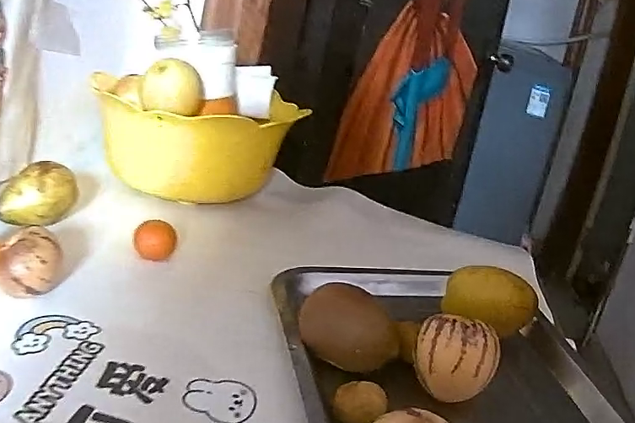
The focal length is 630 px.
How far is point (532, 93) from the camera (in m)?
1.902
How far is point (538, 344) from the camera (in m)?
0.445
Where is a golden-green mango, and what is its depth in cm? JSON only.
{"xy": [38, 192], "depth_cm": 45.5}
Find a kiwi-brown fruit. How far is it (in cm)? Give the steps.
Pixel: (346, 327)
Edges: (301, 305), (399, 353)
Apparent size = √((399 − 301)² + (353 − 305)²) = 109 px
Actual size ≈ 6.6 cm
Distance = focal length × actual size / apparent size = 630 × 6.6 / 109 = 38.1 cm
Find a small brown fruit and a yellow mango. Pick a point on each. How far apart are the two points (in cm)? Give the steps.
Small brown fruit: at (361, 404), depth ≈ 32.8 cm
Yellow mango: at (492, 300), depth ≈ 41.8 cm
Offset across the image ≈ 10.8 cm
Depth offset = 41.8 − 32.8 = 9.0 cm
Straight-line distance = √(offset across the image² + depth offset²) = √(10.8² + 9.0²) = 14.1 cm
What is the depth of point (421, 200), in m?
1.460
